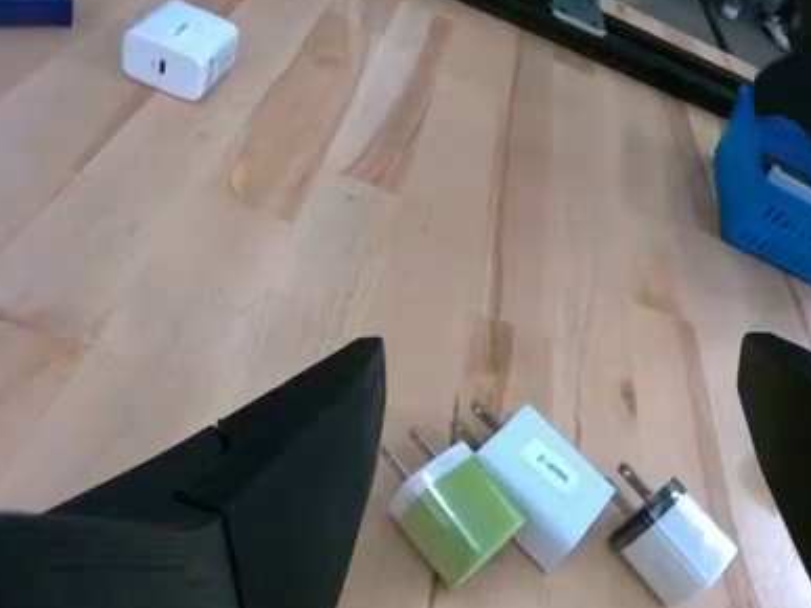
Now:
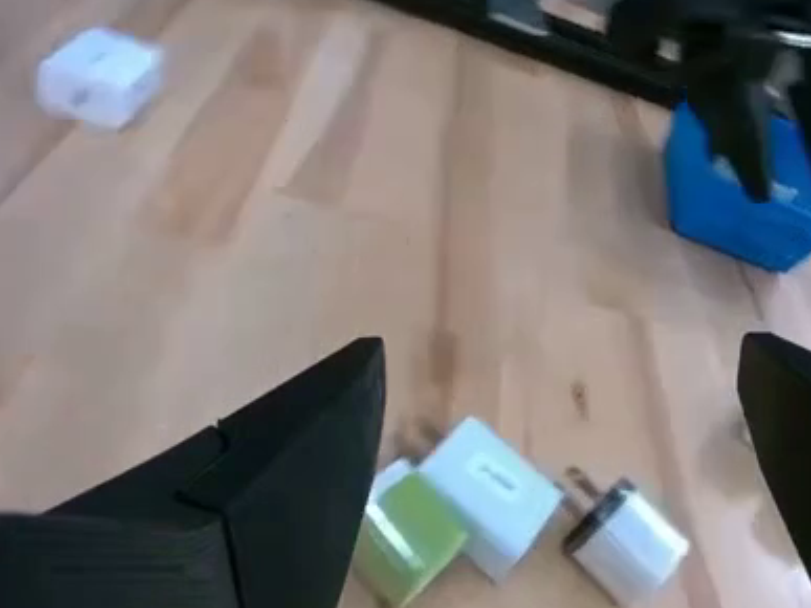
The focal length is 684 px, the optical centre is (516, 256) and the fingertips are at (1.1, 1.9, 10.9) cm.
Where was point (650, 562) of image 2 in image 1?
[698, 564]
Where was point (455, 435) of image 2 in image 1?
[512, 422]
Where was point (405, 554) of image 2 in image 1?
[464, 535]
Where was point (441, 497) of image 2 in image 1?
[498, 483]
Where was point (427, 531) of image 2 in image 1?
[483, 514]
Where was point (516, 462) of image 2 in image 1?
[571, 453]
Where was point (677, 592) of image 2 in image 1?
[722, 595]
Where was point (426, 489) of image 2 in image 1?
[484, 473]
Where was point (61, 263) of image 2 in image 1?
[139, 227]
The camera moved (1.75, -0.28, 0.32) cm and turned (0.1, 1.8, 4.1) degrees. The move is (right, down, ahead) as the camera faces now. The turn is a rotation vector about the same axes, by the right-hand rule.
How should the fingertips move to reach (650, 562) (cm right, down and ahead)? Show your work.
Same point in image 1: (698, 564)
Lens distortion: small
Corrected for the turn = (698, 564) rotated by (-0.1, -1.8, -4.1) degrees = (697, 550)
Disparity in x = 697 − 650 = 47 px
Pixels from centre = 697 − 516 = 181 px
Depth = (focal length × move right − pixels from centre × move ahead) / disparity = (684 × 1.75 − 181 × 0.32) / 47 = (1197 − 57.92) / 47 = 1139.08 / 47 = 24.2 cm
Right of the camera = (x − centre x) × depth / focal length = (650 − 516) × 24.2 / 684 = 4.7 cm
Down from the camera = (y − centre y) × depth / focal length = (562 − 256) × 24.2 / 684 = 10.8 cm
From the fingertips = (right, down, depth) − fingertips = (4.7, 10.8, 24.2) − (1.1, 1.9, 10.9) = (3.6, 8.9, 13.3) cm
Between the fingers? no
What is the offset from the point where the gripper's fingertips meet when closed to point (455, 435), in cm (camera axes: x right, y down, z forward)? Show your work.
Same point in image 1: (512, 422)
Lens distortion: small
Corrected for the turn = (512, 422) rotated by (-0.1, -1.8, -4.1) degrees = (502, 424)
Disparity in x = 502 − 455 = 47 px
Pixels from centre = 502 − 516 = -14 px
Depth = (focal length × move right − pixels from centre × move ahead) / disparity = (684 × 1.75 − (-14) × 0.32) / 47 = (1197 − (-4.48)) / 47 = 1201.48 / 47 = 25.6 cm
Right of the camera = (x − centre x) × depth / focal length = (455 − 516) × 25.6 / 684 = -2.3 cm
Down from the camera = (y − centre y) × depth / focal length = (435 − 256) × 25.6 / 684 = 6.7 cm
From the fingertips = (right, down, depth) − fingertips = (-2.3, 6.7, 25.6) − (1.1, 1.9, 10.9) = (-3.4, 4.8, 14.7) cm
Between the fingers? no
